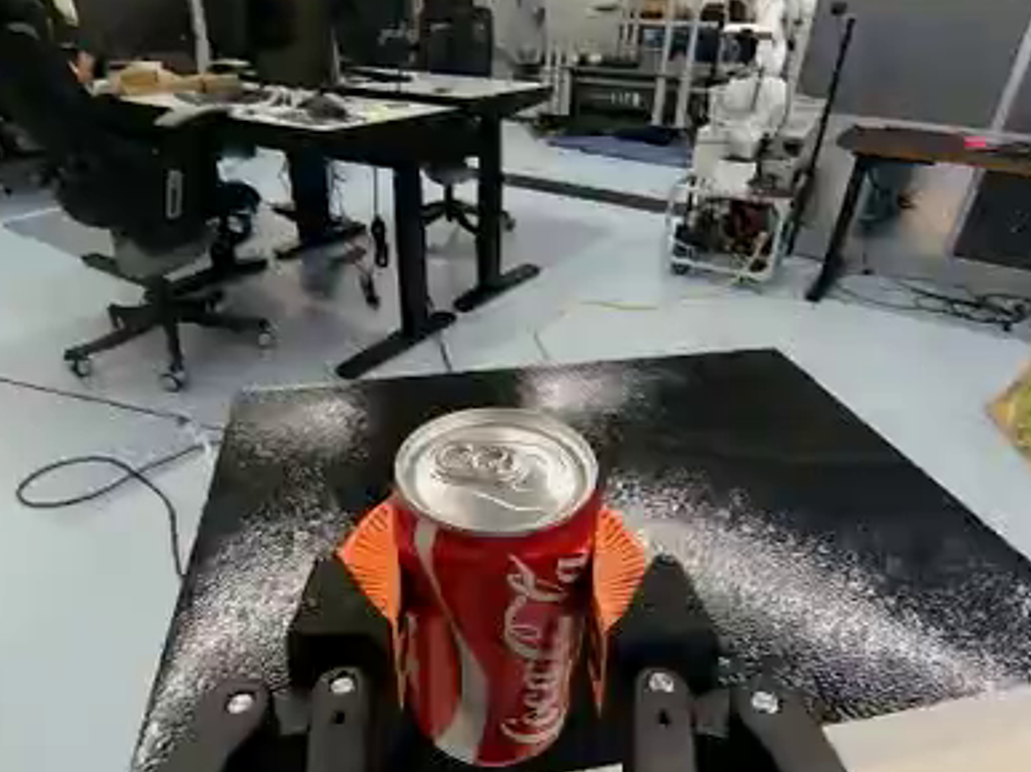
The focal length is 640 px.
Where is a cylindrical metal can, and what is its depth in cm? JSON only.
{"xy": [492, 482], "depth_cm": 16.4}
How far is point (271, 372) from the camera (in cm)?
213.2
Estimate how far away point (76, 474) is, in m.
1.66
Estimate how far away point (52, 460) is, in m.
1.70
